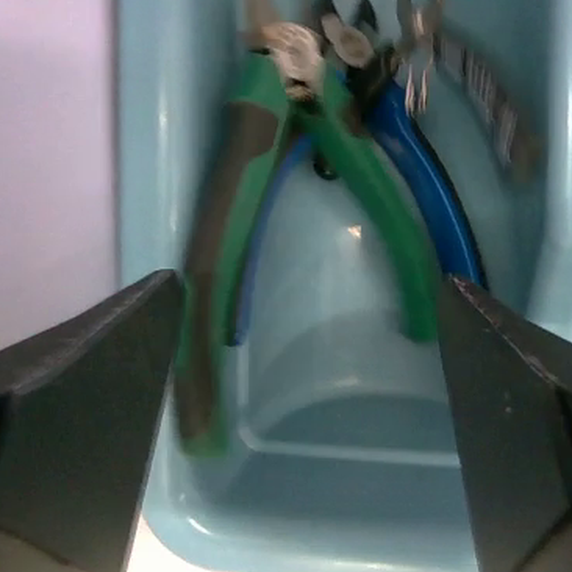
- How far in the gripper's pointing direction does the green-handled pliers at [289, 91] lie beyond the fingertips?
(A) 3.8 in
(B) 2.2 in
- (A) 3.8 in
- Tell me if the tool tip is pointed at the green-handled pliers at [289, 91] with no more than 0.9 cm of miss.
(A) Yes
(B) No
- (B) No
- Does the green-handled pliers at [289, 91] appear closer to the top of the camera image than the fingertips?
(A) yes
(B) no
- (A) yes
